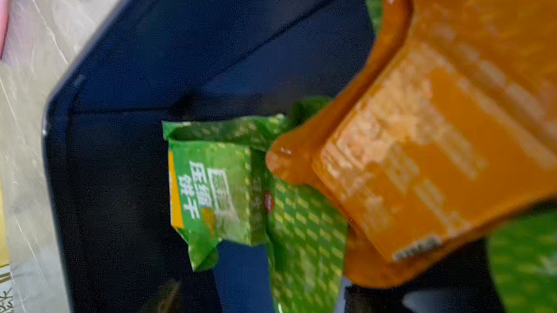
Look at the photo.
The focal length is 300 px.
Which is in closer range of the fingertips, the green packet at (215, 196) or the blue box at (109, 205)? Answer in a sentence.

Of the two candidates, the green packet at (215, 196) and the blue box at (109, 205), the one nearest the TCP is the green packet.

distance left right from fingers to the orange packet at (445, 159)? [inches] Answer in a sentence.

I need to move sideways to line up with the orange packet at (445, 159), and the move is 1.4 inches right.

In the gripper frame, how far must I translate up or down so I'm aligned with the orange packet at (445, 159)? [inches] Answer in a sentence.

The gripper's vertical error to the orange packet at (445, 159), expressed in its own frame, is 2.2 inches up.

